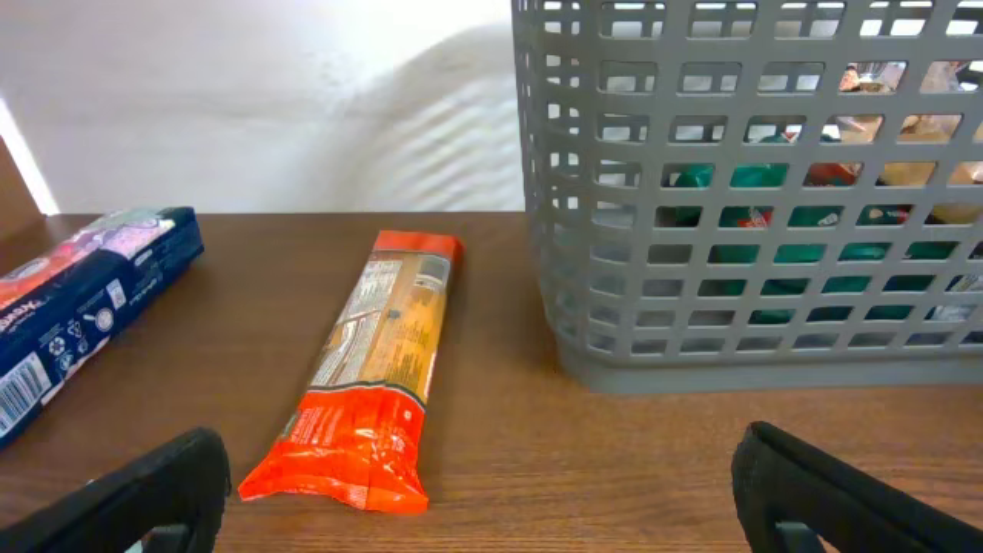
How far ahead of the fingertips is the orange packet seen at (346, 446), measured along the gripper's pointing direction? Roughly is fine. Say it as you would aloud.
=> five inches
left shift needed to align gripper with the orange packet seen at (346, 446)? Reply YES or NO.
=> YES
